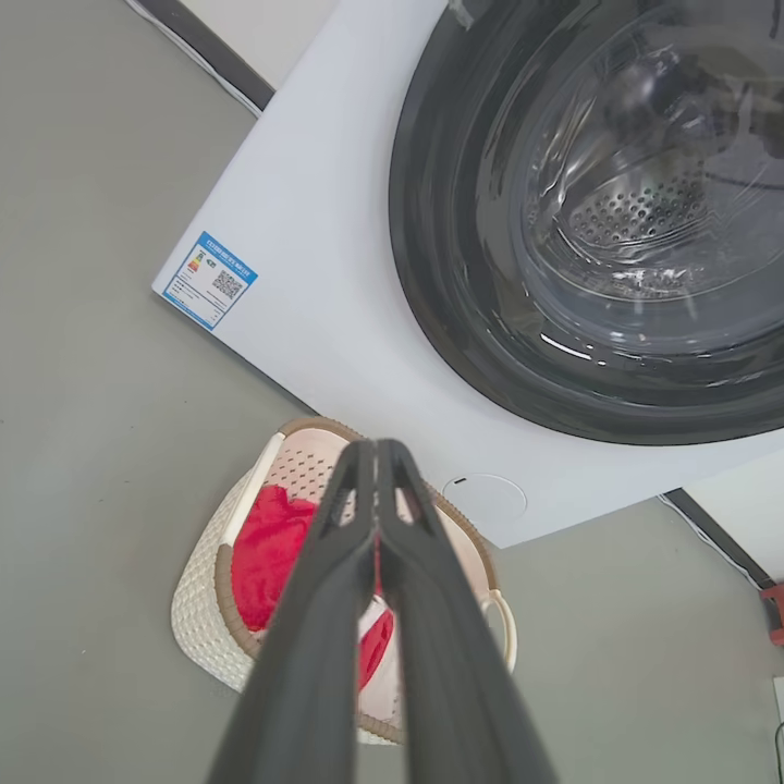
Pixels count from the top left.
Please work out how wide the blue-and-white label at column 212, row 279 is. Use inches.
Roughly 2.7 in.

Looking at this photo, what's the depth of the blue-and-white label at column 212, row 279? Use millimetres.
Roughly 572 mm.

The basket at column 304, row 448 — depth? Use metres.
Roughly 0.520 m.

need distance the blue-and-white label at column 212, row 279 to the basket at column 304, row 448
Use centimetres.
Roughly 21.2 cm.

